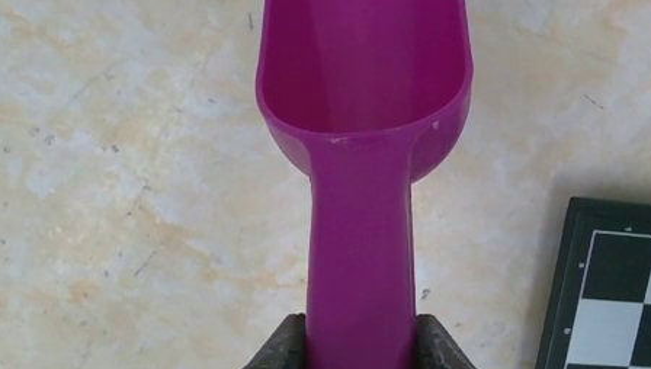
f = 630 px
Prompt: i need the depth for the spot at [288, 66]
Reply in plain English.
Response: Approximately 189 millimetres.

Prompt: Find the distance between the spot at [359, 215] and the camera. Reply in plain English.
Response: Somewhere near 137 millimetres.

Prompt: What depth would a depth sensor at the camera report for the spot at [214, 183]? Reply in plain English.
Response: 305 millimetres or so.

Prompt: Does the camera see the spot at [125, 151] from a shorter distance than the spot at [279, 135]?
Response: No.

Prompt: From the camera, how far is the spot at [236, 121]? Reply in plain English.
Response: About 301 millimetres from the camera.

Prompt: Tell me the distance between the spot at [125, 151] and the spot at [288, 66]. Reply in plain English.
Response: It's about 139 millimetres.

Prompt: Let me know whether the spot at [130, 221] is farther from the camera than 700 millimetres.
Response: No.

